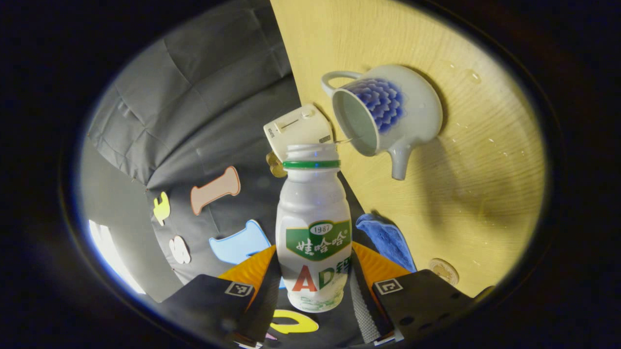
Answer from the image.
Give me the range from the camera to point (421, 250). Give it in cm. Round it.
23

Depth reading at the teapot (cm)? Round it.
8

